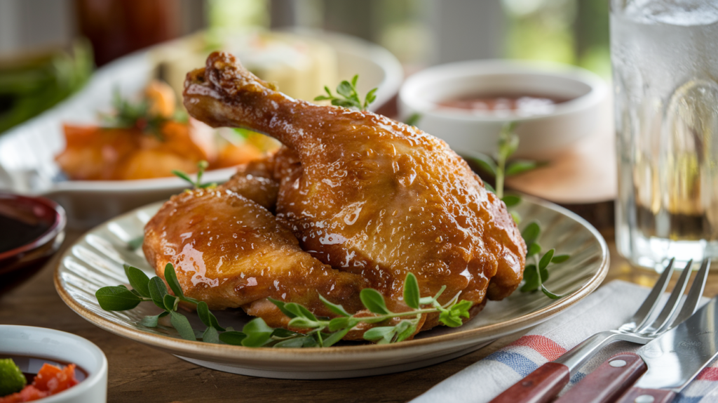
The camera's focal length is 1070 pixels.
What depth does the camera see the fresh thyme sprig at [296, 314] at?
Maybe 39.1 cm.
Which is the more faraway one, the spot at [643, 210] or the spot at [308, 135]?
It's the spot at [643, 210].
Check if the spot at [702, 216] is closer to camera than the spot at [192, 243].
No.
how far between the spot at [702, 216] and the fresh thyme sprig at [296, 314]
Looks like 22.2 cm.
